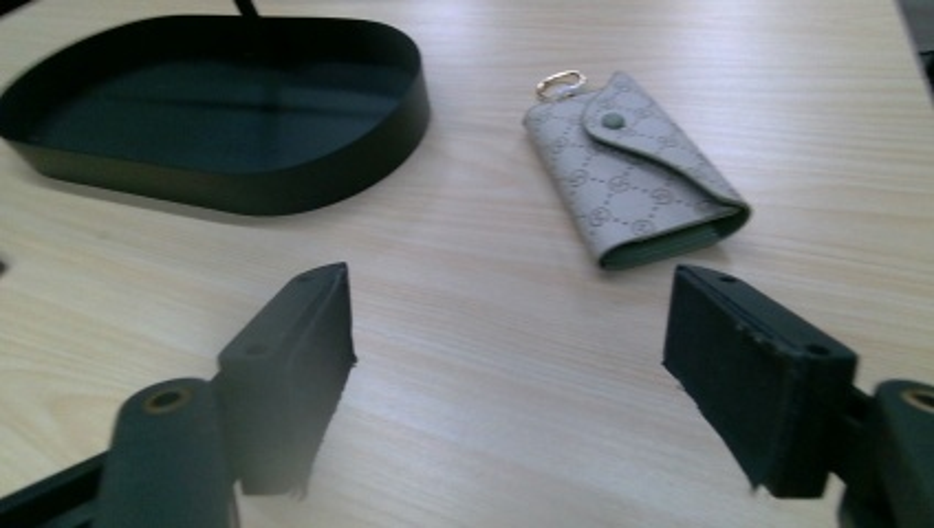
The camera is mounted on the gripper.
- the grey patterned key pouch @ (628, 170) - width: 6 cm
- viewer distance to the grey patterned key pouch @ (628, 170): 21 cm
- distance from camera to the black oval tray @ (331, 174): 24 cm
